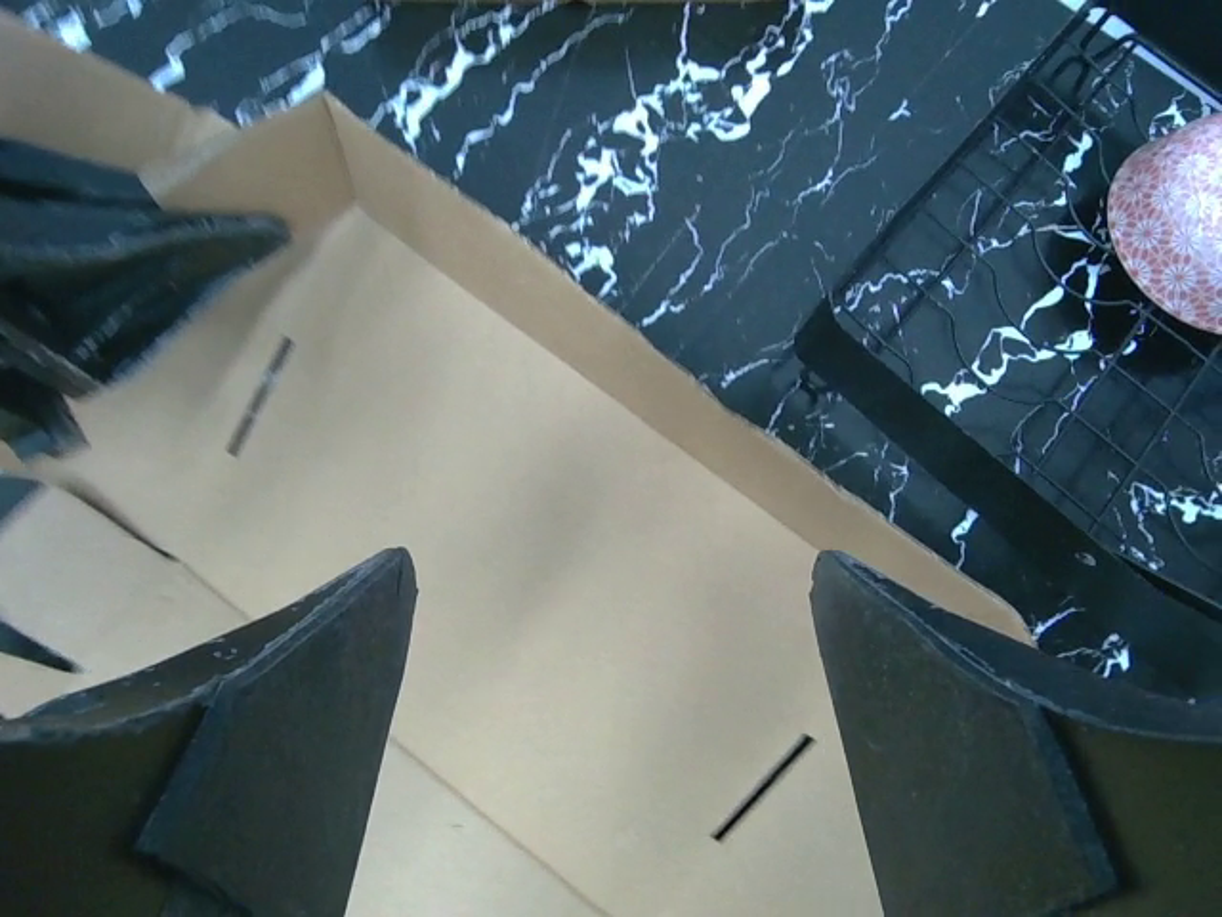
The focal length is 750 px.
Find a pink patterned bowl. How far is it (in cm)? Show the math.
Position in the image: (1165, 199)
Opposite edges: (1164, 136), (1164, 310)
Size in the image = 310 - 136 = 174 px
Actual size ≈ 8.6 cm
Depth = focal length * actual size / size in the image = 750 * 8.6 / 174 = 37.1 cm
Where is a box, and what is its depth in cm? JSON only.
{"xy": [409, 383], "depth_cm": 33.9}
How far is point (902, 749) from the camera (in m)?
0.10
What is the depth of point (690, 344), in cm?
37.4
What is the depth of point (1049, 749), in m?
0.07
